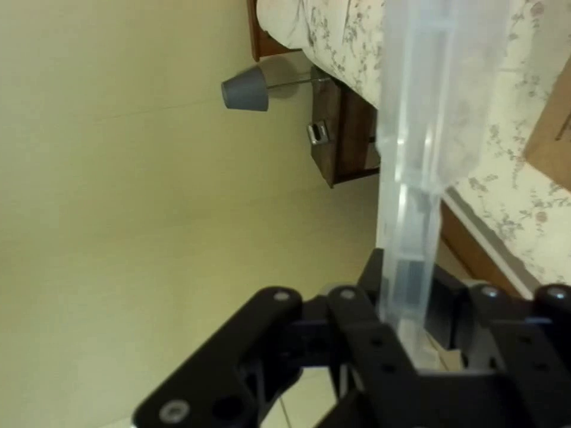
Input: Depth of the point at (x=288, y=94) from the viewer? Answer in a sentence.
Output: Along the camera's viewing axis, the point at (x=288, y=94) is 2.43 m out.
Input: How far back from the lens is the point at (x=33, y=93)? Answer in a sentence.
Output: From the lens, the point at (x=33, y=93) is about 2.00 m away.
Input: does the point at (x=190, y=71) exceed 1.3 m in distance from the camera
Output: yes
